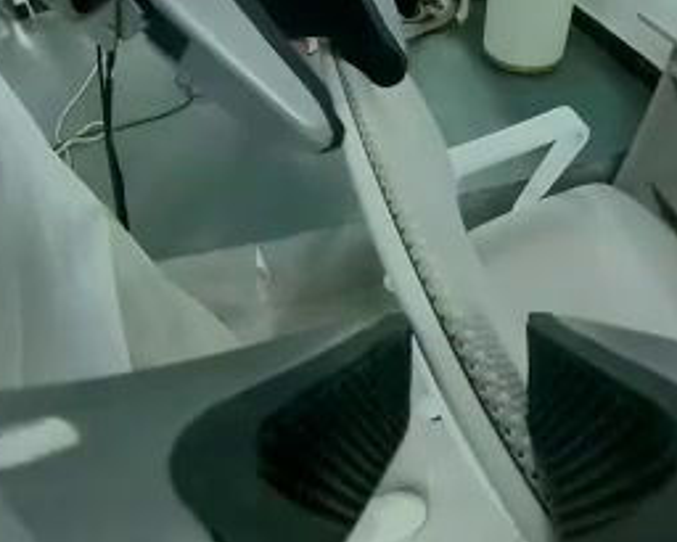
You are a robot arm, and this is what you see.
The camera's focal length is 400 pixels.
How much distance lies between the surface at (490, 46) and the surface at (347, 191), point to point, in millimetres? 696 mm
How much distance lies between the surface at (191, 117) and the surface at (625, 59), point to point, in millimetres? 1502 mm
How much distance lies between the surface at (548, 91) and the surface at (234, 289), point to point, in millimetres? 1052 mm
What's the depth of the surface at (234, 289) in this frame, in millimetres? 1040 mm
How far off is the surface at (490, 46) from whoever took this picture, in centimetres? 109.2 cm
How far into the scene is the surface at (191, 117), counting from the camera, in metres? 1.275 m
